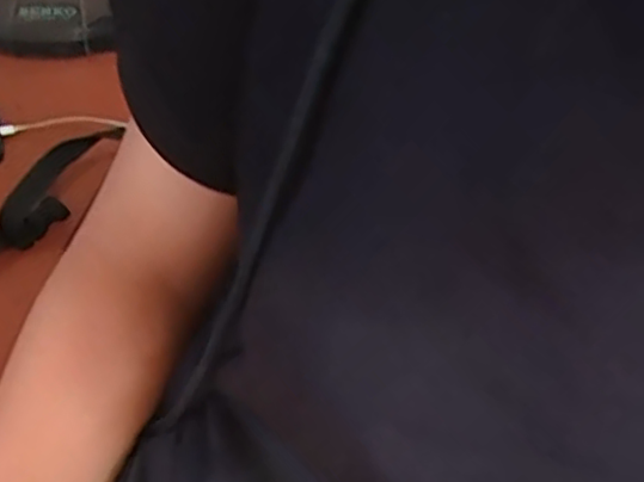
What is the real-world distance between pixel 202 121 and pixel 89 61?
0.568 m

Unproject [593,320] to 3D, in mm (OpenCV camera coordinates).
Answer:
(61, 19, 184)

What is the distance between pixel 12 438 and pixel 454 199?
0.210m

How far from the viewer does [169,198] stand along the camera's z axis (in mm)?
311

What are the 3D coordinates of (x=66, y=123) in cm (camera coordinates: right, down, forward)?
(-24.9, -11.5, 72.0)

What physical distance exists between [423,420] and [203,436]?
115mm

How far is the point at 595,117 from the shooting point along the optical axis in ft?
0.591

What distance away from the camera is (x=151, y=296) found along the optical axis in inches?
12.91

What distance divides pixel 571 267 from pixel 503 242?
0.016 m

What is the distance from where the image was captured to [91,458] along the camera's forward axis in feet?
1.006

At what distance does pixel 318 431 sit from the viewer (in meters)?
0.228

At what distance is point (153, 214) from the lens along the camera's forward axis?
319 millimetres

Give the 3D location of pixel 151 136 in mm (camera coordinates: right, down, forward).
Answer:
(-70, -43, 305)

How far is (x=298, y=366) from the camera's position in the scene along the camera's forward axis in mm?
229

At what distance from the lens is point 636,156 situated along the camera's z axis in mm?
180

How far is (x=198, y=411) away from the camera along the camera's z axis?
29.5 cm

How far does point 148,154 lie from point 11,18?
0.587 meters

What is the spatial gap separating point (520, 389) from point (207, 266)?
16.9cm
